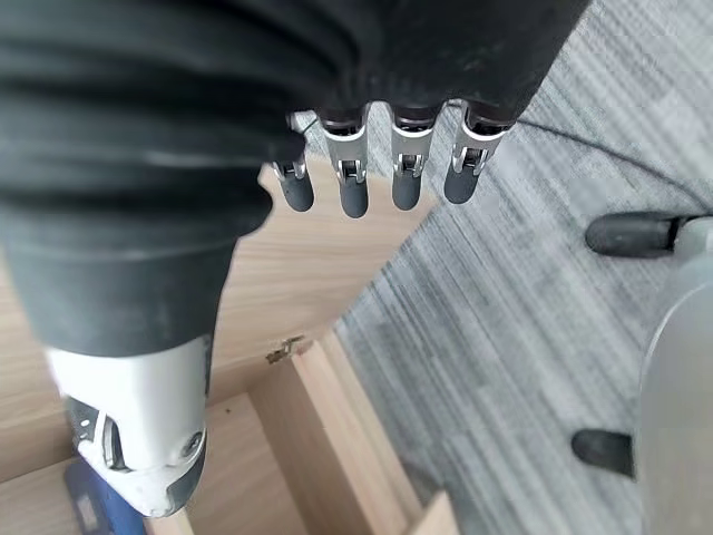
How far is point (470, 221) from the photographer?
2.136 feet

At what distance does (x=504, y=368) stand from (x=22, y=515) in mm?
848

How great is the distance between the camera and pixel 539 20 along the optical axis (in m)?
0.060

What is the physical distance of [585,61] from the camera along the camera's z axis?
536mm

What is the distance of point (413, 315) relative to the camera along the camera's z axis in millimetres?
733

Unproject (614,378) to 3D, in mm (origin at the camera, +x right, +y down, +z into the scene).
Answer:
(420, 144, 537)

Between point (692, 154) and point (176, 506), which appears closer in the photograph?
point (176, 506)

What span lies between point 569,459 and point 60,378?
0.732 meters

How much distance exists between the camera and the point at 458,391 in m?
0.687

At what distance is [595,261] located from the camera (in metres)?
0.544

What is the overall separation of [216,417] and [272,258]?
569 millimetres

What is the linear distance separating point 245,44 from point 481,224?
26.05 inches

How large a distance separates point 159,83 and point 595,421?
71.0cm

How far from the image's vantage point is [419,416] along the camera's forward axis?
0.739m

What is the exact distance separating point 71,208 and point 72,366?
0.91 inches

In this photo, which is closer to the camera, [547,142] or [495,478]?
[547,142]

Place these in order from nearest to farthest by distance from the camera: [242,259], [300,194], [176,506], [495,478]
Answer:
[176,506] < [300,194] < [242,259] < [495,478]

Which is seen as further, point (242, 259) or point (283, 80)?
point (242, 259)

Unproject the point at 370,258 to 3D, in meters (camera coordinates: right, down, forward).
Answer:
(0.059, -0.049, 0.663)

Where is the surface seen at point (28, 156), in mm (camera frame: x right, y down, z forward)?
(-32, -13, 36)

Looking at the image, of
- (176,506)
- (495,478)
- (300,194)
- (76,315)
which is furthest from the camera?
(495,478)

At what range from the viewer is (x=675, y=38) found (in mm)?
470

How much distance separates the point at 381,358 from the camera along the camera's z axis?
30.96 inches
